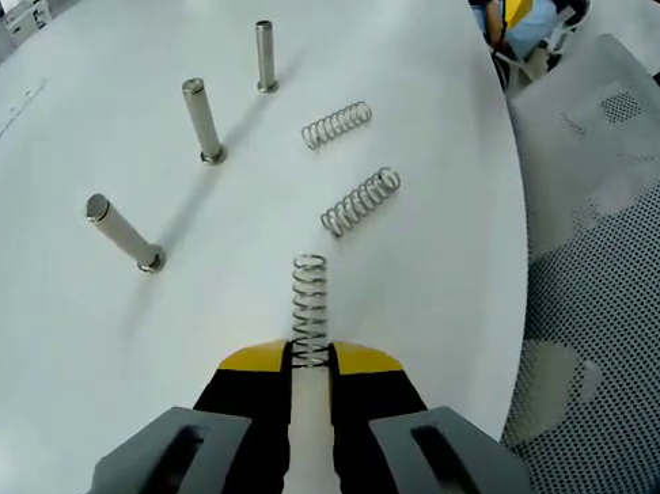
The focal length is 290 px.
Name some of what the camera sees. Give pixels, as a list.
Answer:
- mesh chair (617, 243)

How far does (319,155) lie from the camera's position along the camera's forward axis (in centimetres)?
17.8

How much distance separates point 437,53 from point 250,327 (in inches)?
13.38

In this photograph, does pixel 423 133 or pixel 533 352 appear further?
pixel 423 133

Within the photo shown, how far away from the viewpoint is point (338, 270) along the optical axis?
0.488 feet

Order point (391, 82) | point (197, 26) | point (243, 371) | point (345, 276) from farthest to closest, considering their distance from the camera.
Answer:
point (197, 26)
point (391, 82)
point (345, 276)
point (243, 371)

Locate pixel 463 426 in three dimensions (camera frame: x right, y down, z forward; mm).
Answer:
(35, 47, 58)

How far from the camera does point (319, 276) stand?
0.146 m

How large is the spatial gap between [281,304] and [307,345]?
2.4 cm

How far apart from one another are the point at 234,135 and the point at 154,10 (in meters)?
0.390

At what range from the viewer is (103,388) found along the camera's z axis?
0.341 ft

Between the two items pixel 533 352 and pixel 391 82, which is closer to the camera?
pixel 533 352

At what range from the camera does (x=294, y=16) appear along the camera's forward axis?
26.8cm

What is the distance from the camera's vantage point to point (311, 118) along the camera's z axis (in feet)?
0.627

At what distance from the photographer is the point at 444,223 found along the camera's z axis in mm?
169

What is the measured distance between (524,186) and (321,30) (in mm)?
270

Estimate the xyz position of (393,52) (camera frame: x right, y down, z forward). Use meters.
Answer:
(0.072, -0.203, 0.249)

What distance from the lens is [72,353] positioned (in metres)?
0.106
